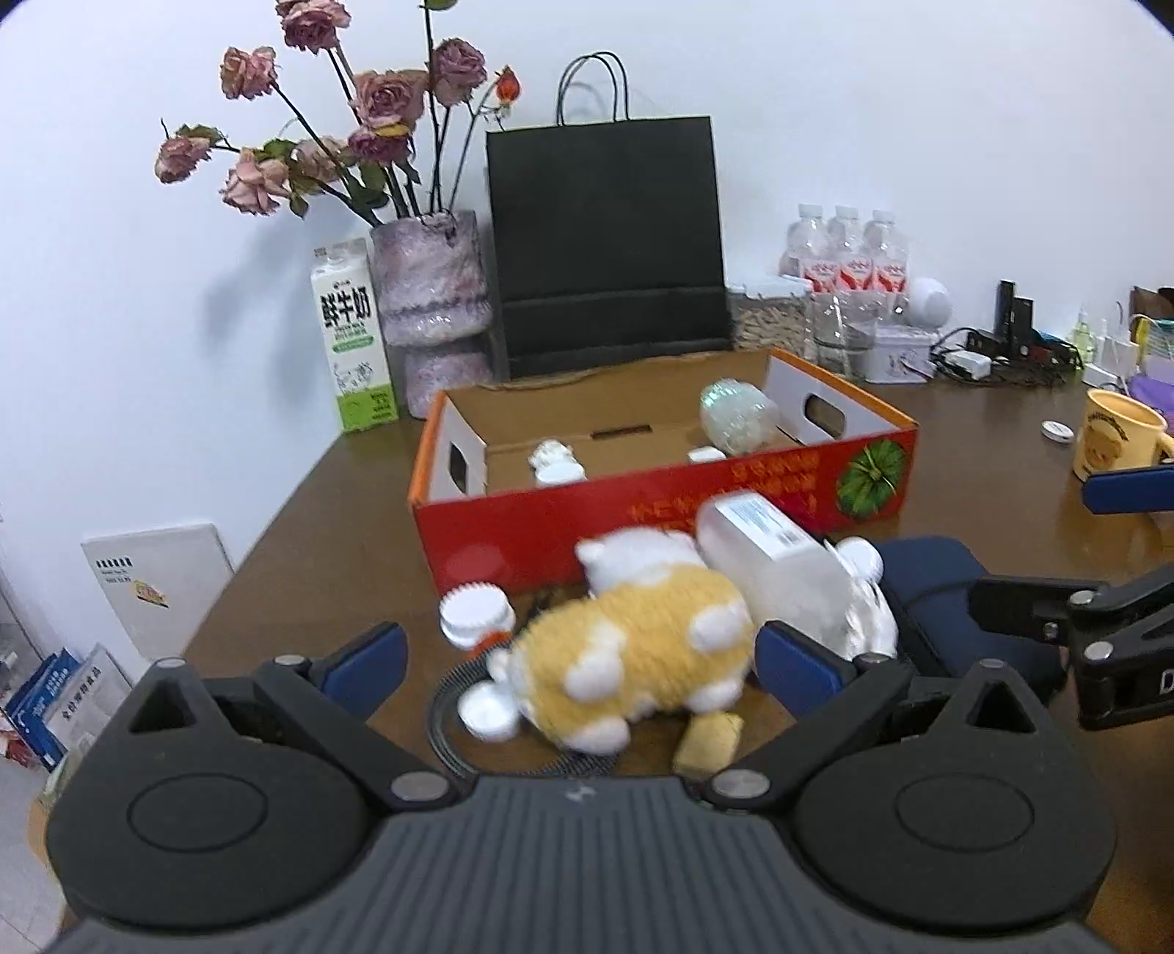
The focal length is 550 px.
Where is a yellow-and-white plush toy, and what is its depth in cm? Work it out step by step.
Location: (662, 637)
Opposite edges: (538, 728), (714, 571)
Size in the image = sqrt((714 - 538)^2 + (728 - 571)^2) = 236 px
True size ≈ 9.6 cm
Distance from the camera = focal length * true size / size in the image = 550 * 9.6 / 236 = 22.4 cm
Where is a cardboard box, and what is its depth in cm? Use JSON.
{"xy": [841, 461], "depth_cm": 32.0}
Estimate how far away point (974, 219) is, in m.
0.634
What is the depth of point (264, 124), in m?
0.537
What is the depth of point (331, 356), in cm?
60.0
